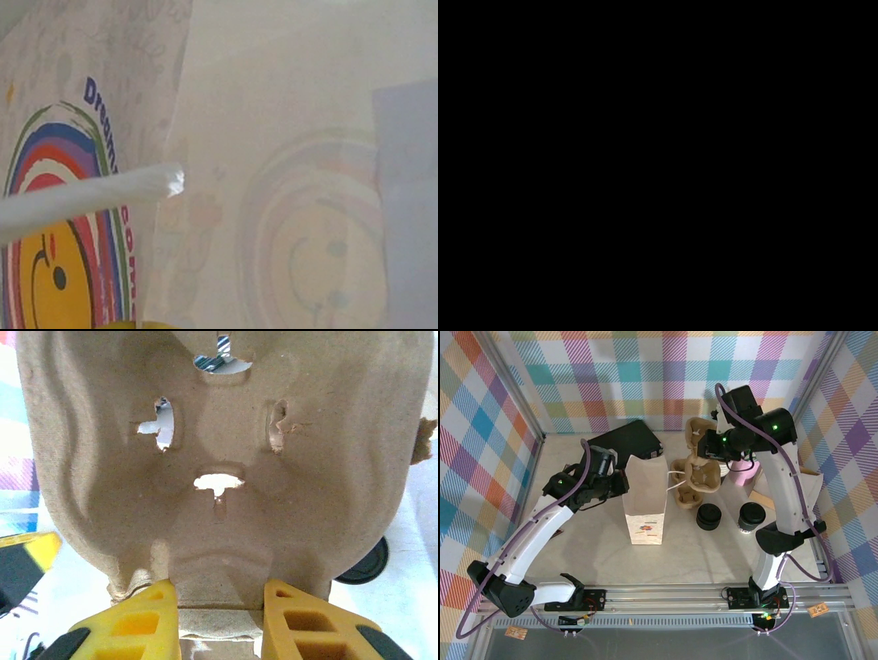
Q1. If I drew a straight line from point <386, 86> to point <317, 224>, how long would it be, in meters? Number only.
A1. 0.112

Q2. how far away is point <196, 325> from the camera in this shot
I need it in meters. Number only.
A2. 0.350

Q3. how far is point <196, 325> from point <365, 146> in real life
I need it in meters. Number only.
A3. 0.178

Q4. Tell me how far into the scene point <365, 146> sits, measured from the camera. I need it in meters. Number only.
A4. 0.400

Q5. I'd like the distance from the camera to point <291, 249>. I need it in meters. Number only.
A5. 0.388

